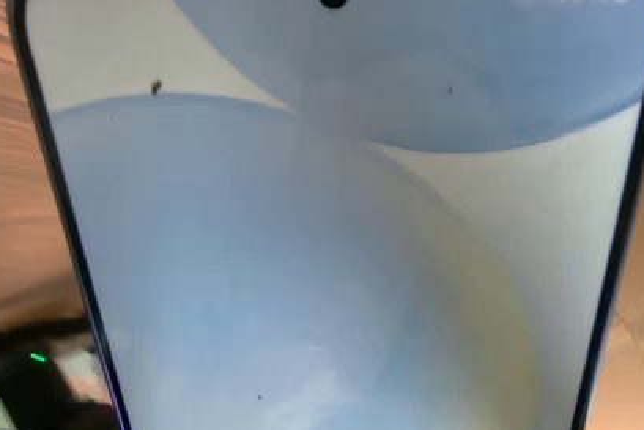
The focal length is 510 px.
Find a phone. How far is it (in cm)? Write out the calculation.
Pixel: (347, 164)
Opposite edges: (81, 281), (616, 281)
Size in the image = 616 - 81 = 535 px
Actual size ≈ 7.5 cm
Distance = focal length * actual size / size in the image = 510 * 7.5 / 535 = 7.1 cm
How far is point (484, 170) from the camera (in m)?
0.065
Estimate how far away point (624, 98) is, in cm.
6.0
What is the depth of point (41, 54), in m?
0.062
